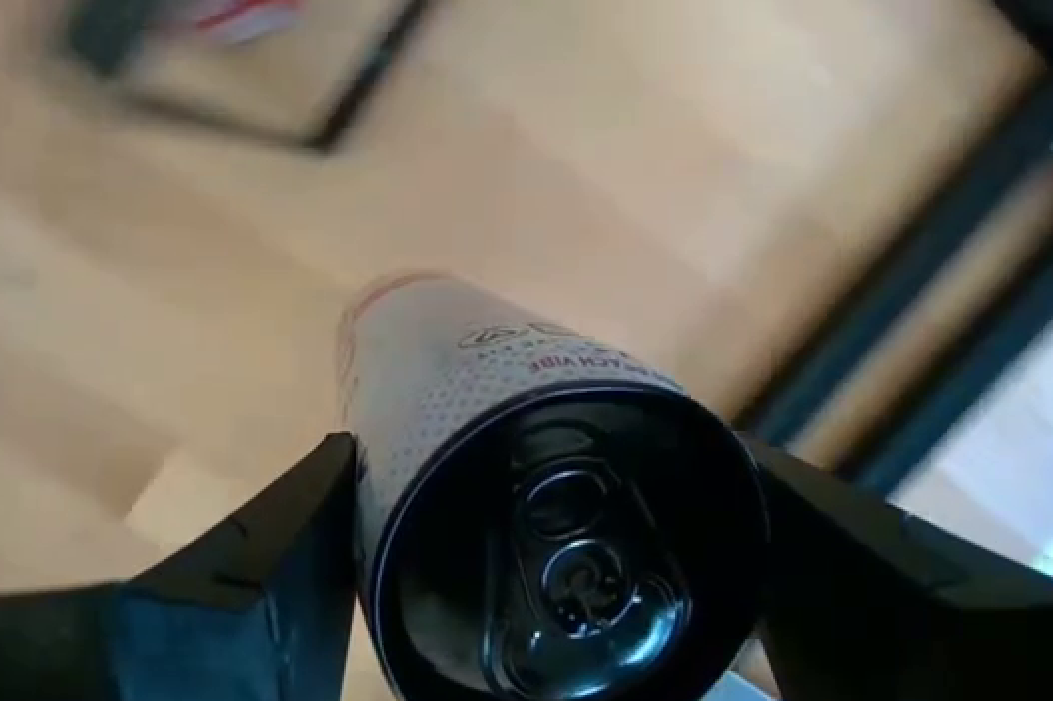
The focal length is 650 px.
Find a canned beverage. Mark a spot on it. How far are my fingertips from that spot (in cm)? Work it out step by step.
Where the fingertips would meet: at (544, 469), depth ≈ 10.9 cm
Canned beverage: at (560, 532), depth ≈ 8.5 cm
Forward = object depth - fingertip depth = 8.5 - 10.9 = -2.4 cm
Right of the fingertips ≈ 0.0 cm
Down from the fingertips ≈ 0.4 cm
Distance = √(forward² + right² + down²) = √((-2.4)² + 0.0² + 0.4²) = 2.4 cm
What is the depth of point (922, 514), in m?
0.300
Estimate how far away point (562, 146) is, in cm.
25.9
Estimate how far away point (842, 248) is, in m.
0.277
